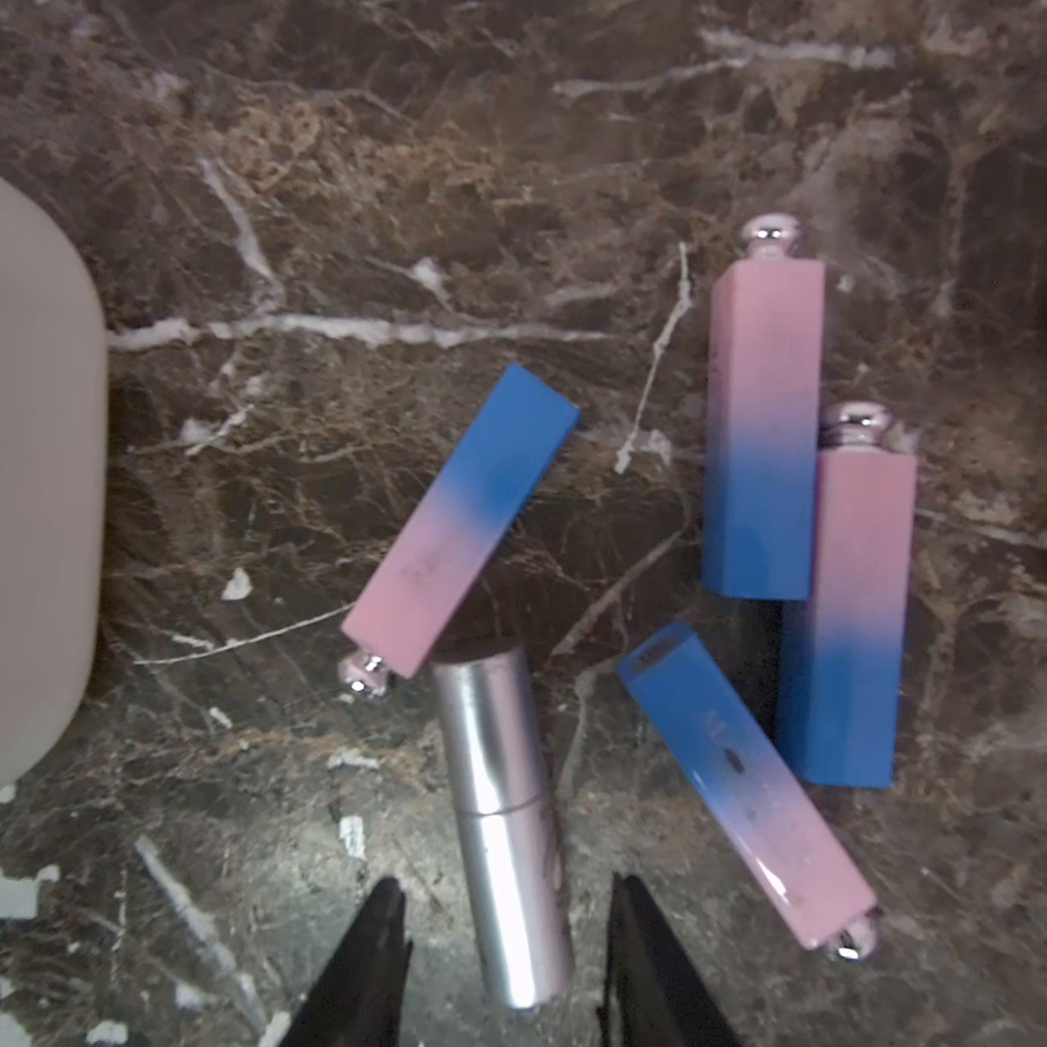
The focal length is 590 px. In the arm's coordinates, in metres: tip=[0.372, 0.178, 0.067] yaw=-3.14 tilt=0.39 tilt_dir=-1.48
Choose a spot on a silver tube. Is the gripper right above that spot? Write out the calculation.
Silver tube: pixel (489, 732)
Spot straight below the gripper: (513, 752)
Gap right in the image ≈ -0.005 m
Gap up in the image ≈ 0.005 m
Image right, in the arm's axes = (cos(yaw), sin(yaw)) = (cos(-3.14), sin(-3.14)) = (-1.000, -0.002)
Image up, in the arm's axes = (-sin(yaw), cos(yaw)) = (0.002, -1.000)
Move = gap right · image right + gap up · image up = -0.005 · (-1.000, -0.002) + 0.005 · (0.002, -1.000) = (0.005, -0.005) m
New position = tip + move = (0.372, 0.178) + (0.005, -0.005) = (0.377, 0.173) m
Length of the move = √(0.005² + (-0.005)²) = 0.007 m
Lined up (within 0.02 m)? 0.007 < 0.02, so yes
